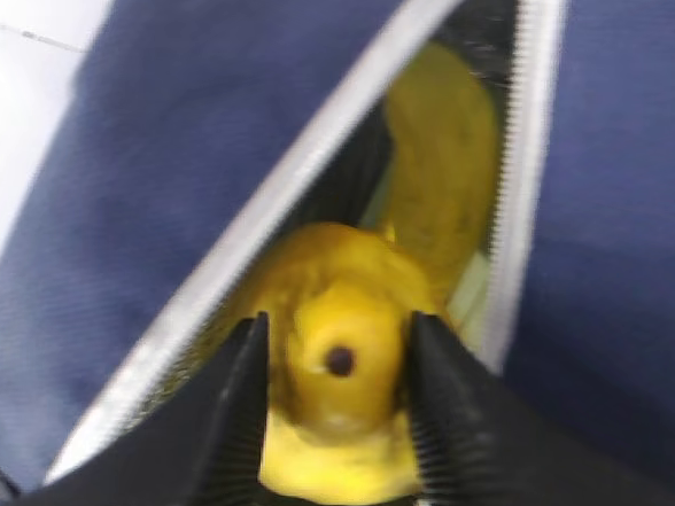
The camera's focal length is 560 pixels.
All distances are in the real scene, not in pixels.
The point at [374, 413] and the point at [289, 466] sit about 0.02 m from each other.
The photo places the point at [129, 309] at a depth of 0.11 m.
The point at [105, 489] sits 0.06 m from the camera.
